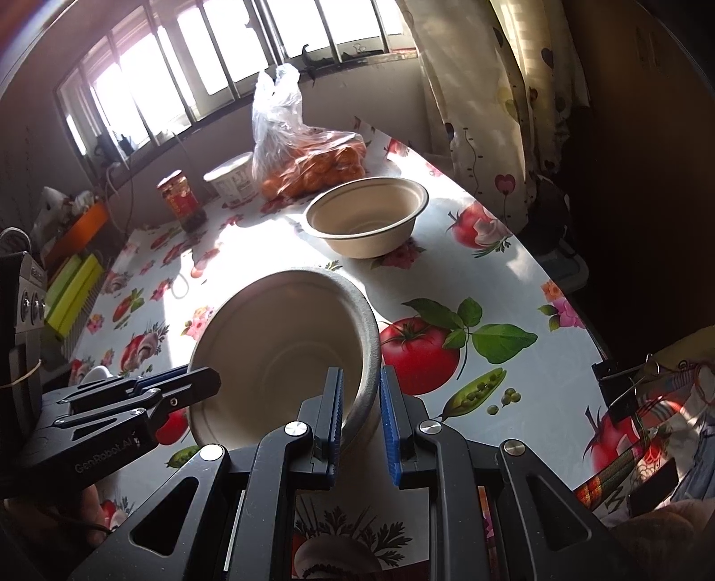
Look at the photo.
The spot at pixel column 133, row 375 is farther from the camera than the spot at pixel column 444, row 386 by 9.2 centimetres.
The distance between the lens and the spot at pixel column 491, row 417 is 15.3 centimetres.
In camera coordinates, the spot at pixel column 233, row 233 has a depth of 43.1 centimetres.
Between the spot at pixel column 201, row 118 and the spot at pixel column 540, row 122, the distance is 97.0 centimetres.
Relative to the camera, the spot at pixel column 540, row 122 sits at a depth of 54.1 centimetres.
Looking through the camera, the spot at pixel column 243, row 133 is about 58.5 centimetres away.
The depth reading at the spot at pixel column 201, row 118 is 53.8 centimetres.
